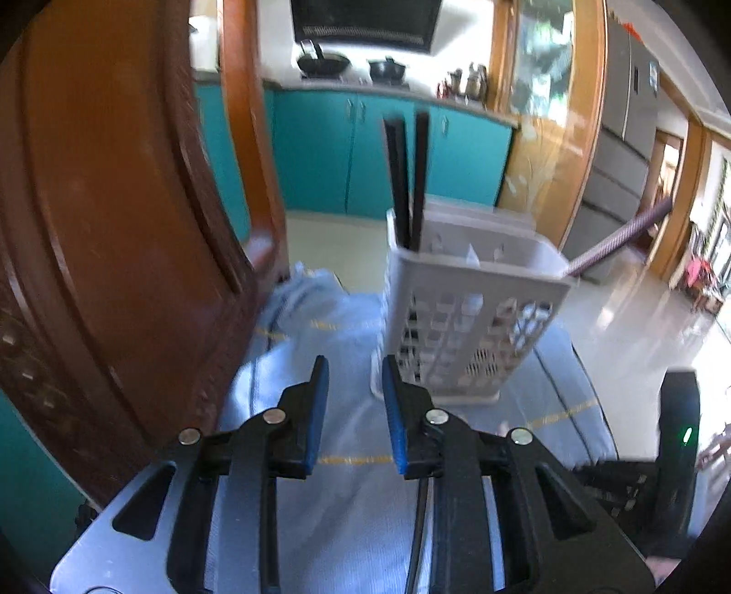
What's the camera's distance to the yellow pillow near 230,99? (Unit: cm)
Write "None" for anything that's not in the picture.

None

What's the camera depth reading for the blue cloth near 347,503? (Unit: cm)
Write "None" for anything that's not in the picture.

17

